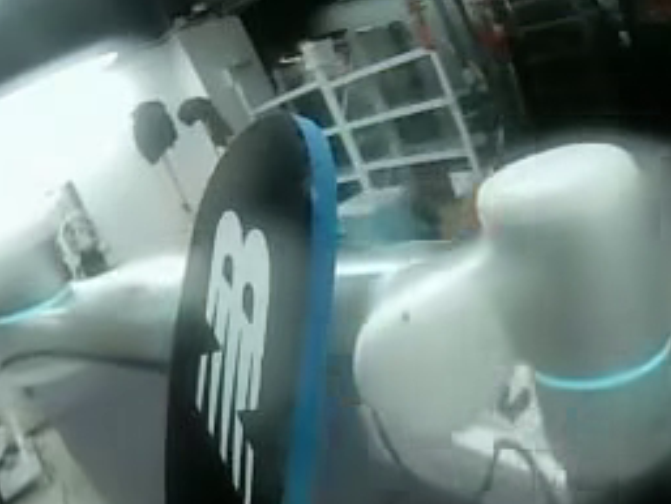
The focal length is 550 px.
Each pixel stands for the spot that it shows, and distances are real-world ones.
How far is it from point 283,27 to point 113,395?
455.7cm

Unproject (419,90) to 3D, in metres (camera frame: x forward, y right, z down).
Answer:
(4.108, 0.654, -1.260)

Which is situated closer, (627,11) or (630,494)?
(630,494)

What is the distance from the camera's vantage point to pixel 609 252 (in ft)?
0.842

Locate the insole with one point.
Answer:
[244, 340]

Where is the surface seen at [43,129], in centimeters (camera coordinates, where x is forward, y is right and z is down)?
(406.6, -235.6, -112.6)

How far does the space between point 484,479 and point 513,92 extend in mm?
3433

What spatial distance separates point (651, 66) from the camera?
3949 mm

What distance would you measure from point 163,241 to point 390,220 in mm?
2026

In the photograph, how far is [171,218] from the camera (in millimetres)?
4712

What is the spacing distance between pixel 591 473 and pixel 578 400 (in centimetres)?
6.1

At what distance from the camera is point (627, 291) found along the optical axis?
26.1cm

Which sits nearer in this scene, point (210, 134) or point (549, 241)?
point (549, 241)

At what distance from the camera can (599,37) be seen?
4302 millimetres

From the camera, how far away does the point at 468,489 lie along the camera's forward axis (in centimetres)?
66.0

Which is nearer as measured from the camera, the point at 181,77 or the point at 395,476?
the point at 395,476

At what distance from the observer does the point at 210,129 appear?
480.2 cm

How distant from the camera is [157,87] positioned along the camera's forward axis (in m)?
4.744
